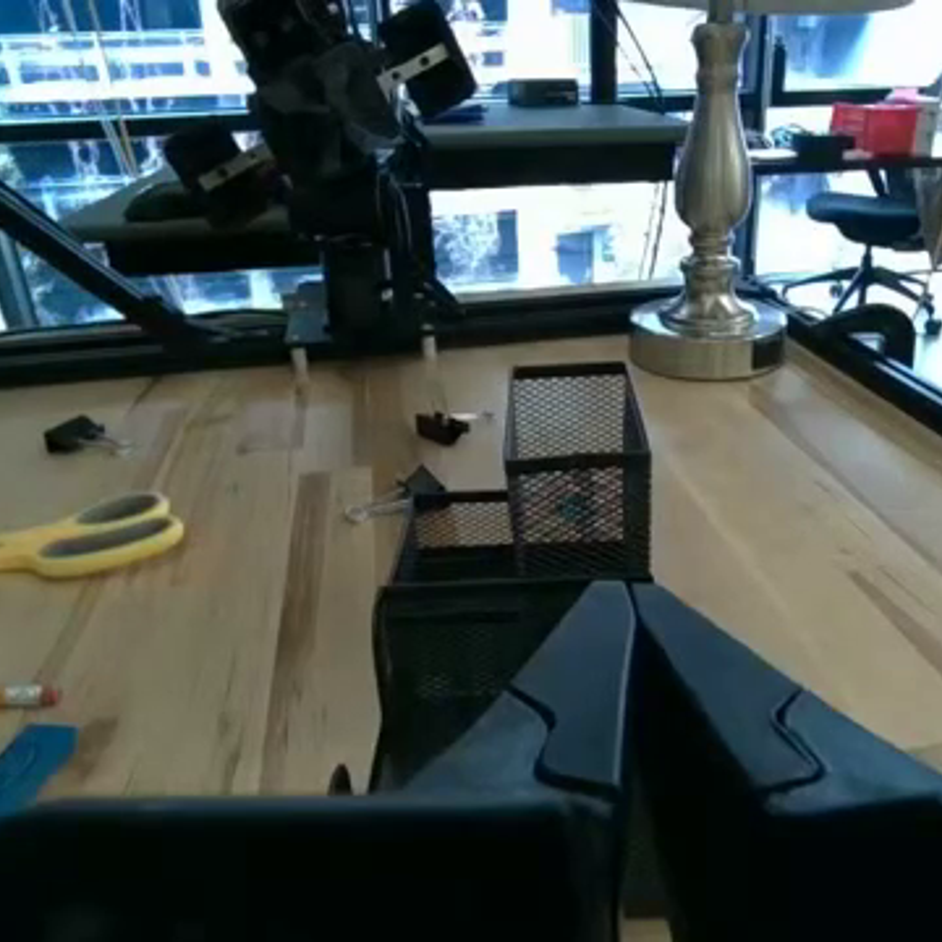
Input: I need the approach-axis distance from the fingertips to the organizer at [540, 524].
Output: Close to 0.202 metres.
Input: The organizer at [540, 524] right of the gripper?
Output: Nope.
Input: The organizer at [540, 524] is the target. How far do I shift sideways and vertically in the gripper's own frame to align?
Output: Shift 0.017 metres to the left and 0.077 metres down.
